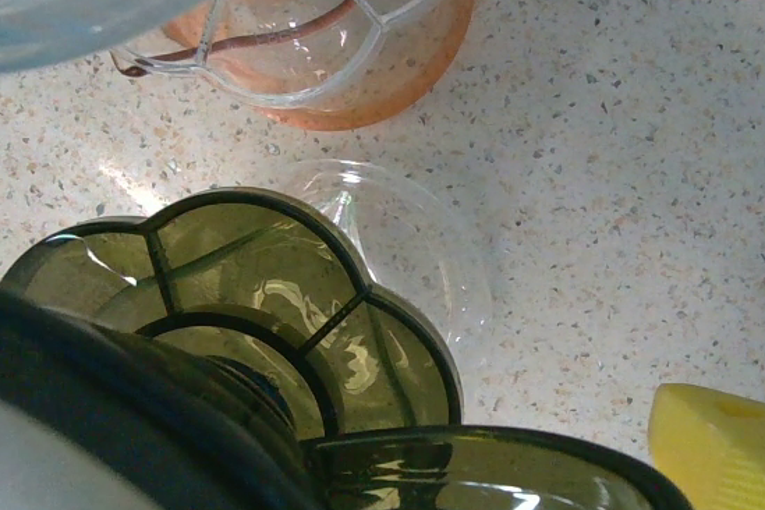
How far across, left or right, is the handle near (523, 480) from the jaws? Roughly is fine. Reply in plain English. Looks like 1 cm right.
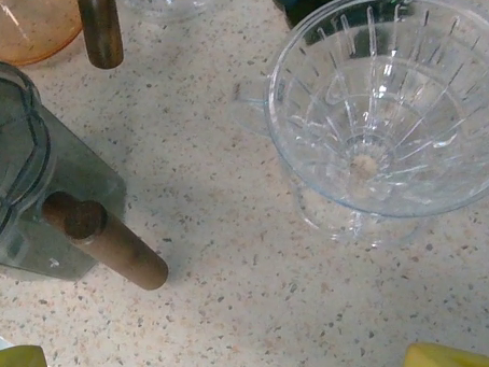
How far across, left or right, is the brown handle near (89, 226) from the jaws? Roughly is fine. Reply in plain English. Looks like 5 cm left.
